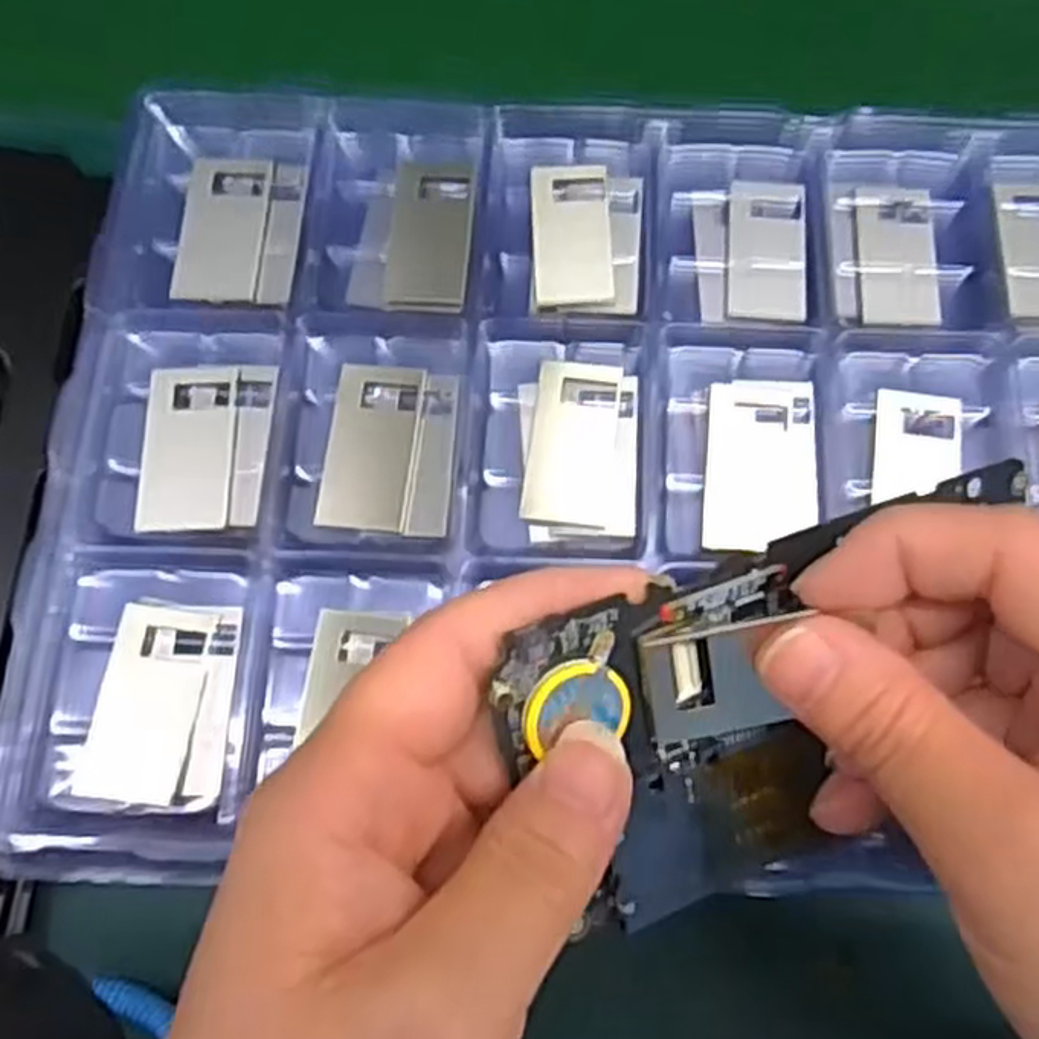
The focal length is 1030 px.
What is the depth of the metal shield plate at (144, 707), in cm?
24.1
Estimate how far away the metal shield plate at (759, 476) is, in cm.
26.4
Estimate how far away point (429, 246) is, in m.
0.28
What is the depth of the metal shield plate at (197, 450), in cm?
26.2
